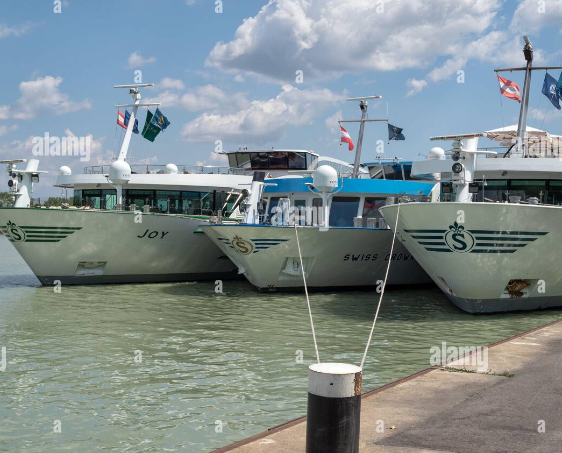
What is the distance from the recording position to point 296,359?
35.1 feet

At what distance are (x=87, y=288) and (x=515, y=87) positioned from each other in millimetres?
14052

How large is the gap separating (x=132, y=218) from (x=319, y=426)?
57.1ft

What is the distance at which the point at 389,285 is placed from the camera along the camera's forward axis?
71.7ft

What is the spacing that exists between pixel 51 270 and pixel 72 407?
1445 cm

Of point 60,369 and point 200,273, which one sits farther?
point 200,273

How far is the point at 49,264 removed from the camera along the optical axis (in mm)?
21380

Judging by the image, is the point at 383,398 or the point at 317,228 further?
the point at 317,228

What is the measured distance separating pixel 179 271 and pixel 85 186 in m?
5.60

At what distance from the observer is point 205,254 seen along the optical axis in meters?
23.6

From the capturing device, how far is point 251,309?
16797mm

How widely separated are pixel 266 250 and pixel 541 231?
25.5 ft

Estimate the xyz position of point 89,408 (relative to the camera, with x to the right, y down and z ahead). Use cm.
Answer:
(-225, 212, 792)

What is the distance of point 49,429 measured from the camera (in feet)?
23.4

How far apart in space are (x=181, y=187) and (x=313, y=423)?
20603 millimetres

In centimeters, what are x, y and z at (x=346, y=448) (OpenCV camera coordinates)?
(47, 158, 476)

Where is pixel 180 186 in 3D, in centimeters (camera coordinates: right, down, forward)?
(-366, -146, 2476)

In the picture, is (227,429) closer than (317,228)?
Yes

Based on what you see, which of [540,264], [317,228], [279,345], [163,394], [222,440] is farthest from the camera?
[317,228]

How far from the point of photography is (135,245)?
72.0 ft

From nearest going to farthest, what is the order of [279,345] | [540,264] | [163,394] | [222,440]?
[222,440]
[163,394]
[279,345]
[540,264]

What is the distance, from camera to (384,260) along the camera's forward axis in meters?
20.9

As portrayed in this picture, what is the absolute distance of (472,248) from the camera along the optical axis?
14351mm
